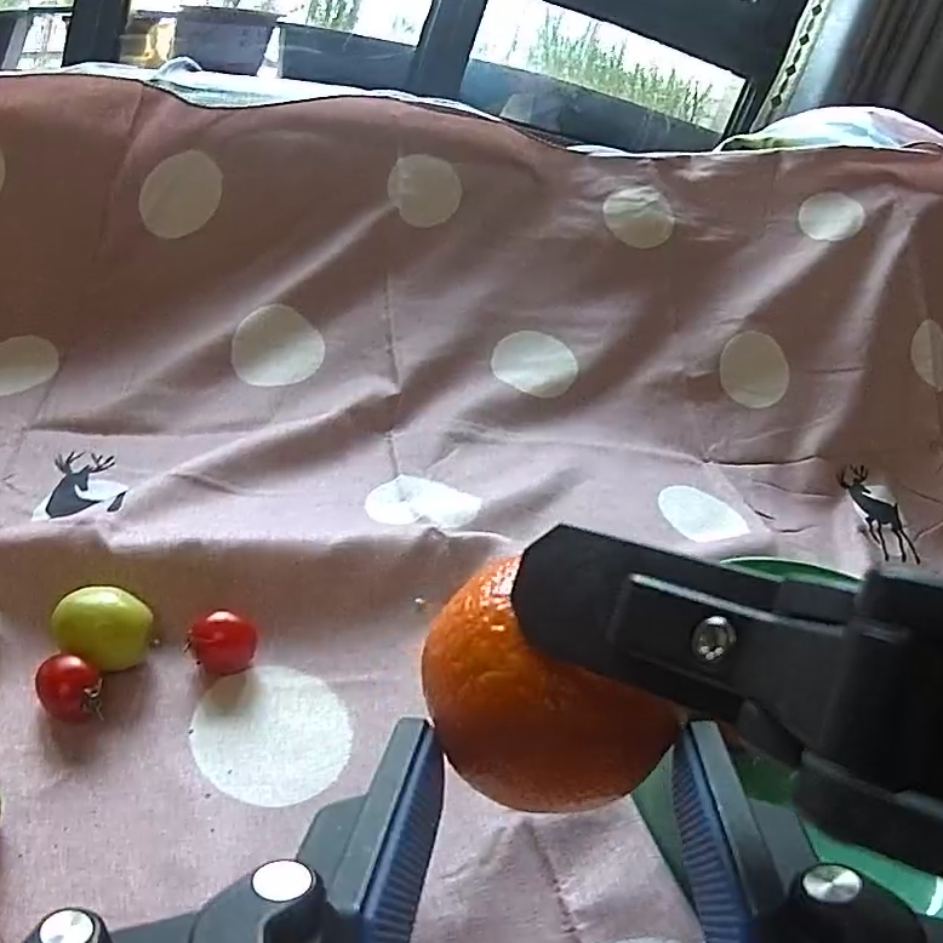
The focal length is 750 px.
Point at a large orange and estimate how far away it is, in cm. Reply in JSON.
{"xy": [541, 733], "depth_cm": 10.7}
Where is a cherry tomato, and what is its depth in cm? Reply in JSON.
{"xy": [224, 640], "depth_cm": 28.2}
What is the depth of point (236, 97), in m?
0.48
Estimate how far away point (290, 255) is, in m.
0.50
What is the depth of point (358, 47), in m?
1.00
